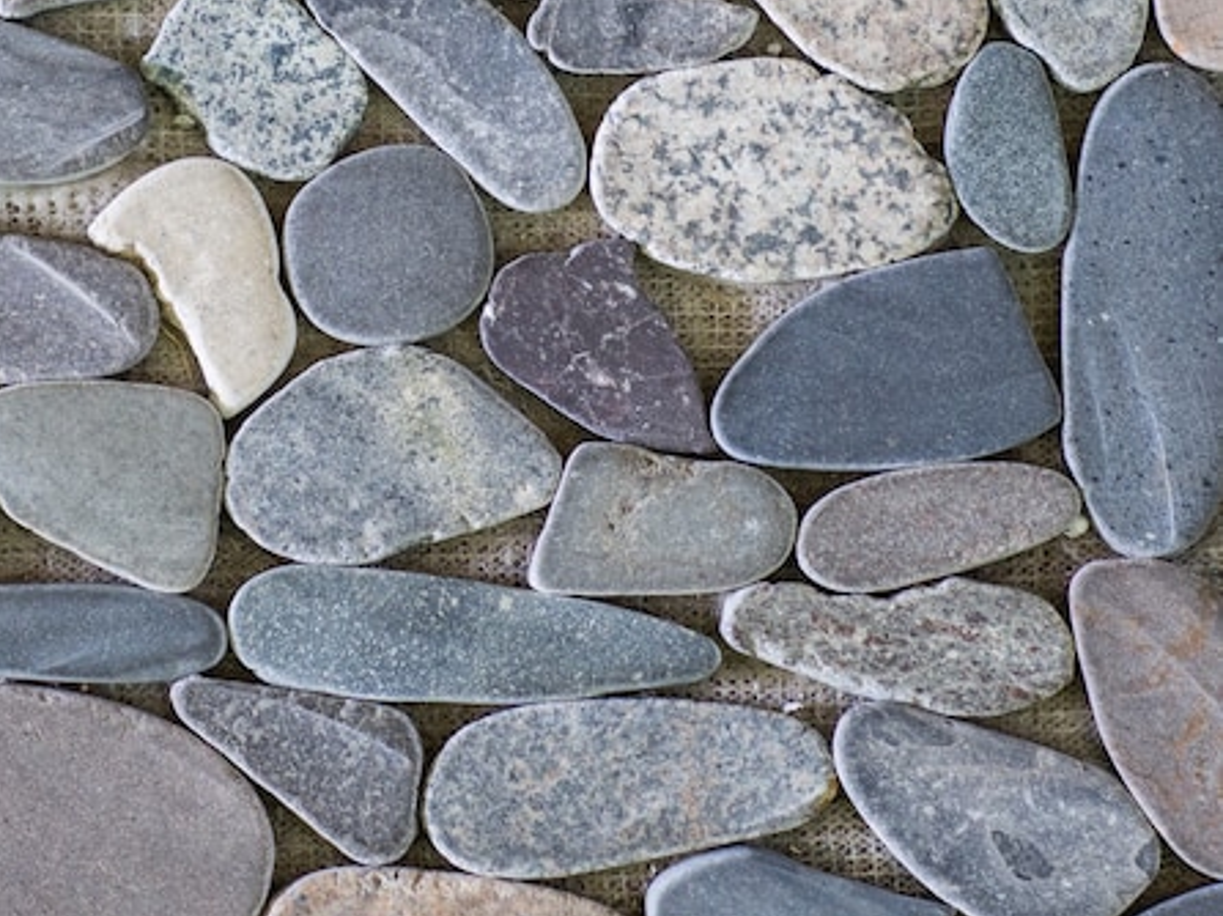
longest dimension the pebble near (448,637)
82 mm
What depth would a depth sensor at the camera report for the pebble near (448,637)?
471 mm
